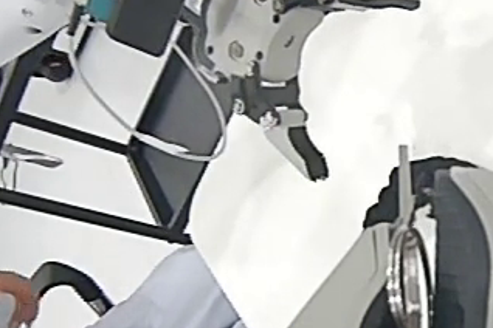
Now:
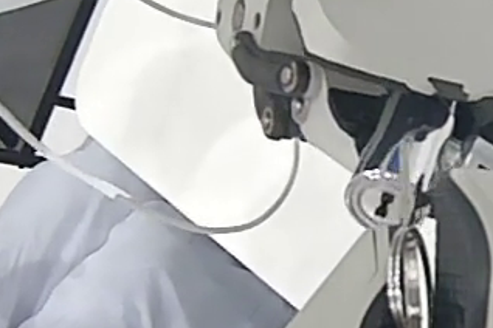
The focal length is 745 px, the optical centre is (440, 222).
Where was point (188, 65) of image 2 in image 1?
[274, 201]
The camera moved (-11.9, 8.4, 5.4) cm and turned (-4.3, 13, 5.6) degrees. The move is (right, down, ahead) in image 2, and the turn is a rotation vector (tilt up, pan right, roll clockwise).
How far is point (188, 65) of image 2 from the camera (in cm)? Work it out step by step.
In image 1: (274, 201)
Lens distortion: small
Corrected for the turn = (274, 201) rotated by (4.3, -13, -5.6) degrees = (78, 167)
Disparity in x = 78 − 188 = -110 px
Pixels from centre = 78 − 440 = -362 px
Depth = (focal length × move right − pixels from centre × move ahead) / disparity = (745 × (-11.9) − (-362) × 5.4) / (-110) = (-8865.5 − (-1954.8)) / (-110) = -6910.7 / (-110) = 62.8 cm
